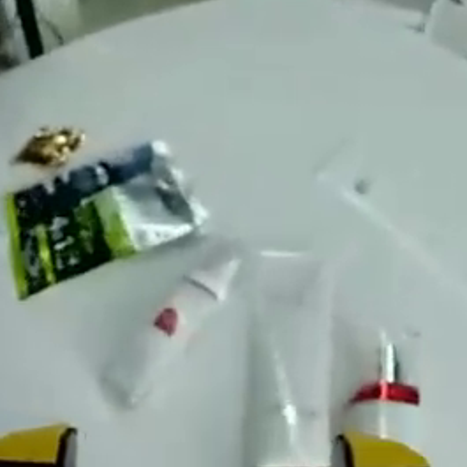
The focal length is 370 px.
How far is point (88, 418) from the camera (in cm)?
21.0
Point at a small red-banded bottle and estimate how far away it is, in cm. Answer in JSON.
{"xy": [383, 383], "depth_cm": 18.7}
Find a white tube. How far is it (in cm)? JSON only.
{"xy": [286, 386], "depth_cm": 21.7}
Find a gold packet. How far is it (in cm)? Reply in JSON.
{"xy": [50, 143], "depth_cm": 35.2}
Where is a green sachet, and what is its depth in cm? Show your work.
Pixel: (87, 221)
Endpoints: (10, 247), (182, 182)
Size in pixels = √((182 - 10)² + (247 - 182)²) = 184 px
Physical size ≈ 15.4 cm
Depth = focal length × physical size / size in pixels = 370 × 15.4 / 184 = 31.0 cm
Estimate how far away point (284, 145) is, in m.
0.34
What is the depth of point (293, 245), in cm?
27.8
